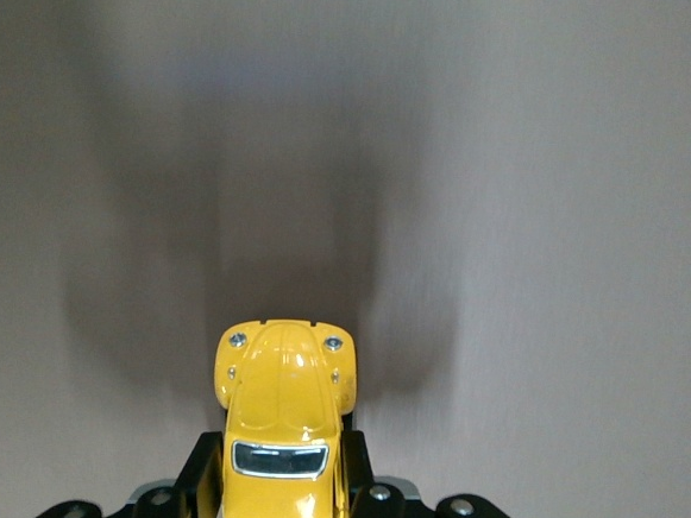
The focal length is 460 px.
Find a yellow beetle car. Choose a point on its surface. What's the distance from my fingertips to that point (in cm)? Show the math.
Where the fingertips would meet: at (283, 453), depth: about 16.4 cm
Yellow beetle car: at (284, 372), depth: about 13.8 cm
Ahead = object depth - fingertip depth = 13.8 - 16.4 = -2.6 cm
Right of the fingertips: about 0.2 cm
Down from the fingertips: about -3.4 cm
Total distance = sqrt(ahead^2 + right^2 + down^2) = sqrt((-2.6)^2 + 0.2^2 + (-3.4)^2) = 4.3 cm
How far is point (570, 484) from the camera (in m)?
0.167
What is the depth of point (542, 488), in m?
0.168
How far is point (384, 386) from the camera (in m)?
0.166
